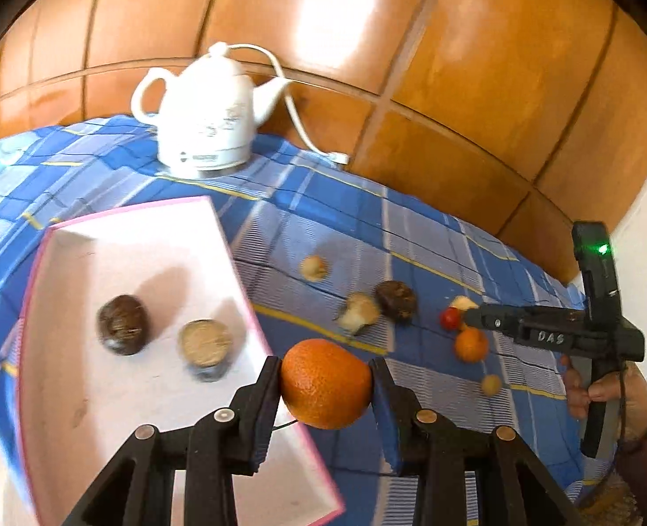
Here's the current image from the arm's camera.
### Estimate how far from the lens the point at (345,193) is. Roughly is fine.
roughly 17 inches

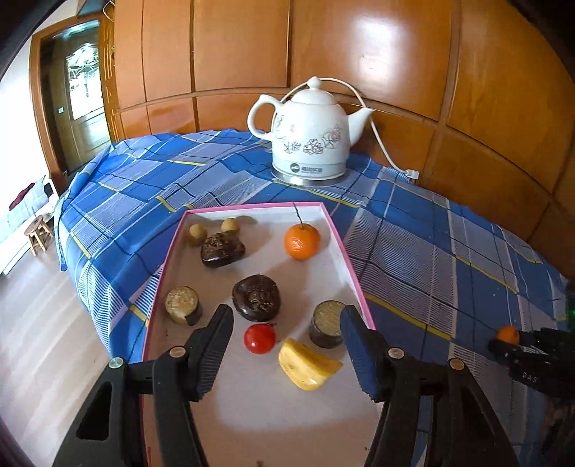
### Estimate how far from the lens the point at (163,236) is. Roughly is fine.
roughly 10 inches

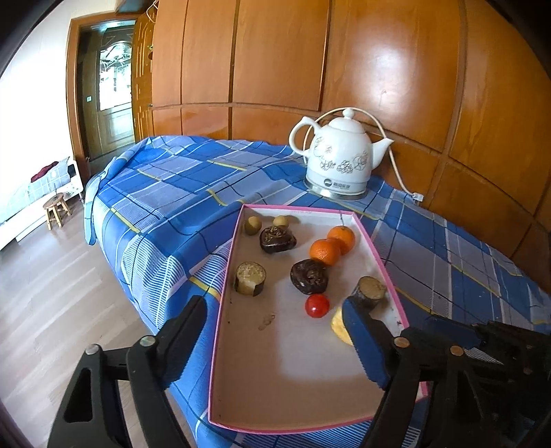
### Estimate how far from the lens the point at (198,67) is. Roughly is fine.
roughly 26 inches

